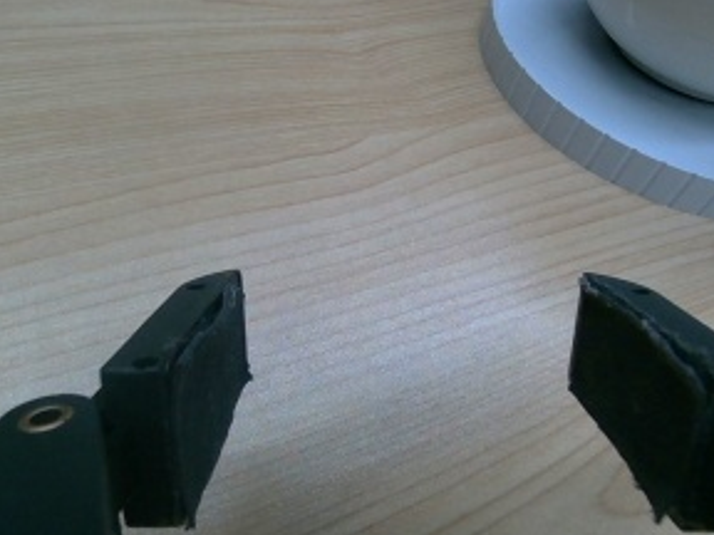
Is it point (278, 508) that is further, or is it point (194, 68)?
point (194, 68)

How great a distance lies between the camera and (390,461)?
124 millimetres

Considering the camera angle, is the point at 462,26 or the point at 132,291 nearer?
the point at 132,291

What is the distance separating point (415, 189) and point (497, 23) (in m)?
0.087

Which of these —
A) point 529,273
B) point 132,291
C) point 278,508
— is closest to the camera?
point 278,508

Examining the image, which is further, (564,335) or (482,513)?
(564,335)

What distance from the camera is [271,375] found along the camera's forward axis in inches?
5.20

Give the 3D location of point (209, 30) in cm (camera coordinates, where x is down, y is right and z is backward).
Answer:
(-9.1, -5.6, -20.7)

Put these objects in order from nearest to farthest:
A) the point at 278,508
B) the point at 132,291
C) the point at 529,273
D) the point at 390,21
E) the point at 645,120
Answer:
the point at 278,508 → the point at 132,291 → the point at 529,273 → the point at 645,120 → the point at 390,21

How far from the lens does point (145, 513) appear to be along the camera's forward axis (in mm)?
69

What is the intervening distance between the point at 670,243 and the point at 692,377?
12.5 centimetres

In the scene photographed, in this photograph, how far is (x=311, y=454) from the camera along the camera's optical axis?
4.82 inches

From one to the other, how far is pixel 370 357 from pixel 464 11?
0.177 metres

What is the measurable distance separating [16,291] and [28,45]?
0.103 metres

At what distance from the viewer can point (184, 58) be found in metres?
0.197

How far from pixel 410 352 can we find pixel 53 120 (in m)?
0.134

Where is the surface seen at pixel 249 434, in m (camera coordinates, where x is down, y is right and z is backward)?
(0.038, -0.025, -0.123)

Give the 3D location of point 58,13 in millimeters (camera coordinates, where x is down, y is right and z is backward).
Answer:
(-94, -111, -201)

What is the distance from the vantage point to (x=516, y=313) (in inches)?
6.01

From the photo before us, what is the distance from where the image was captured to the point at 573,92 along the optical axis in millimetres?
193

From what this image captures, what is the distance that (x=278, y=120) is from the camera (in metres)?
0.185

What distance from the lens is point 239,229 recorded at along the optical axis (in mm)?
156

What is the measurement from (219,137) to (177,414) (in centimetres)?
12.7
